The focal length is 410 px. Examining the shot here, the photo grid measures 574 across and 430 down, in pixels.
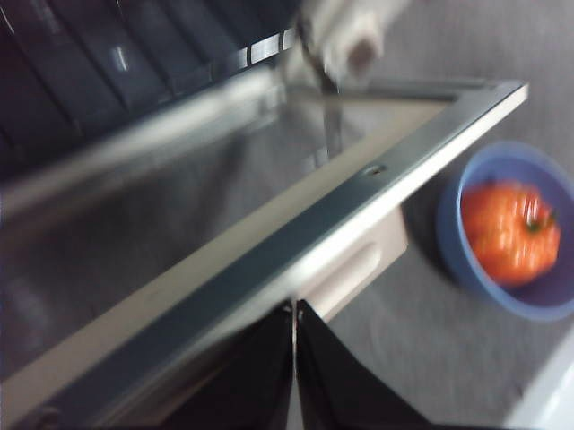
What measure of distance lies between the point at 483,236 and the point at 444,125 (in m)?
0.19

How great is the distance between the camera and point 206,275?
116 millimetres

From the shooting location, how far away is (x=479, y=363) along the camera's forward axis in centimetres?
32.2

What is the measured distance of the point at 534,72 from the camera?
1.477 ft

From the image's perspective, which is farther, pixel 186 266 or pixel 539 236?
pixel 539 236

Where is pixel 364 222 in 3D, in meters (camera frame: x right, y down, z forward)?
(0.021, 0.002, 0.122)

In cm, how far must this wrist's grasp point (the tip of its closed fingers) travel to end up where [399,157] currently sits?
6.0

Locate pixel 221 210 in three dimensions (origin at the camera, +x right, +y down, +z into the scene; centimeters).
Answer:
(-4.9, -0.3, 27.5)

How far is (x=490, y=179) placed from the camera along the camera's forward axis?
338 mm

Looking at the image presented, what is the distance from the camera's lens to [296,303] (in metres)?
0.11

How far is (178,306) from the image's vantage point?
0.11 metres

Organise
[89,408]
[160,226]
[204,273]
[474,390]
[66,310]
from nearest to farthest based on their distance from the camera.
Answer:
1. [89,408]
2. [204,273]
3. [66,310]
4. [160,226]
5. [474,390]

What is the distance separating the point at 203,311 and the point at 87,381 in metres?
0.03

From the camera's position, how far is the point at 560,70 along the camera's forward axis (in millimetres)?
467

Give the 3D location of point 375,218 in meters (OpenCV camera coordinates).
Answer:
(0.025, 0.001, 0.124)

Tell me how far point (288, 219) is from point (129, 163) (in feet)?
0.56

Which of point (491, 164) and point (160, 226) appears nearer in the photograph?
point (160, 226)

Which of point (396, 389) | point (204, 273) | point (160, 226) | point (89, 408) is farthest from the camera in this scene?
point (396, 389)

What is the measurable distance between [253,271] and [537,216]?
28.3 centimetres

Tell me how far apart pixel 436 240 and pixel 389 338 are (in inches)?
3.69

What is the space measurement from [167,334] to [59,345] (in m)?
0.03

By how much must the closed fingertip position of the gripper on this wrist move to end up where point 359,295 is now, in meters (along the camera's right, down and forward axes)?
(0.049, 0.032, 0.171)

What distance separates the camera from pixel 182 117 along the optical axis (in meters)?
0.28

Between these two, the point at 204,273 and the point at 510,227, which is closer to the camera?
the point at 204,273

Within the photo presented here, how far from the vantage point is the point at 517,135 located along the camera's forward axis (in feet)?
1.35

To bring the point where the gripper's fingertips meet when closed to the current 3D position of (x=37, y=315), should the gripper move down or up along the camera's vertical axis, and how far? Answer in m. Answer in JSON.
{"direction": "down", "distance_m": 0.029}

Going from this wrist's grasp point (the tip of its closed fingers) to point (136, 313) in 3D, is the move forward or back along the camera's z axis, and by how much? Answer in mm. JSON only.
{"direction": "back", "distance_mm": 22}
